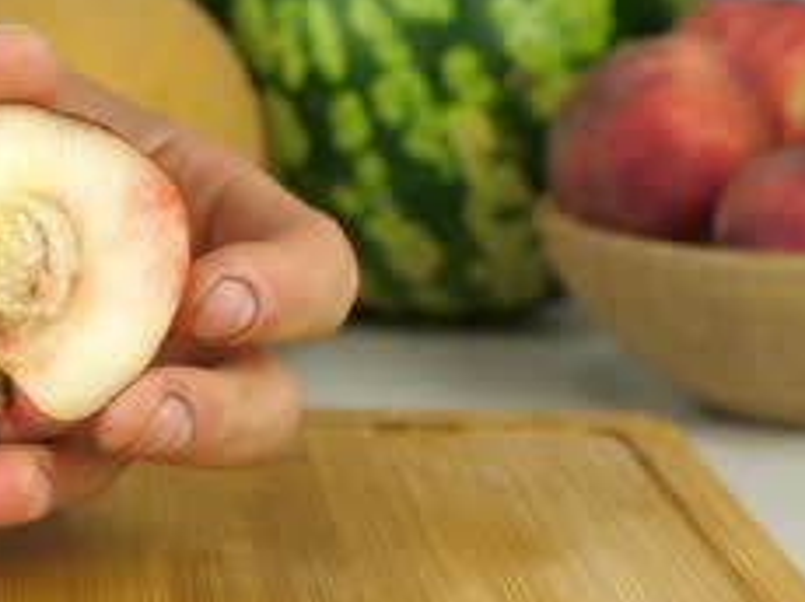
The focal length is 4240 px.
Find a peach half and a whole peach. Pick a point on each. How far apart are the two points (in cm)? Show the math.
Peach half: at (22, 271), depth ≈ 90.9 cm
Whole peach: at (656, 138), depth ≈ 111.4 cm
Gap in the image plane ≈ 16.8 cm
Depth gap = 111.4 - 90.9 = 20.5 cm
Distance = √(gap in the image plane² + depth gap²) = √(16.8² + 20.5²) = 26.5 cm
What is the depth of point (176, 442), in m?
0.92
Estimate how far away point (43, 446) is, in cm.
93.0
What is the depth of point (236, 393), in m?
0.93
